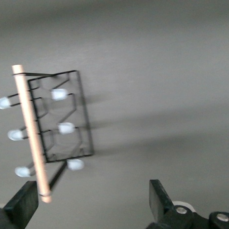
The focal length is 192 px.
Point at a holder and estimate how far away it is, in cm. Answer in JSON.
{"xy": [87, 129], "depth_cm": 50.3}
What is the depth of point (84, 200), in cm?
54.1
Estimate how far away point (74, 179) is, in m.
0.532
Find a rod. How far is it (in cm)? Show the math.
Location: (31, 128)
Endpoints: (17, 64), (47, 203)
Size in the image = √((47 - 17)² + (203 - 64)²) = 142 px
Physical size ≈ 25.1 cm
Distance from the camera = focal length · physical size / size in the image = 192 · 25.1 / 142 = 33.9 cm
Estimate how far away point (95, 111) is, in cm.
49.3
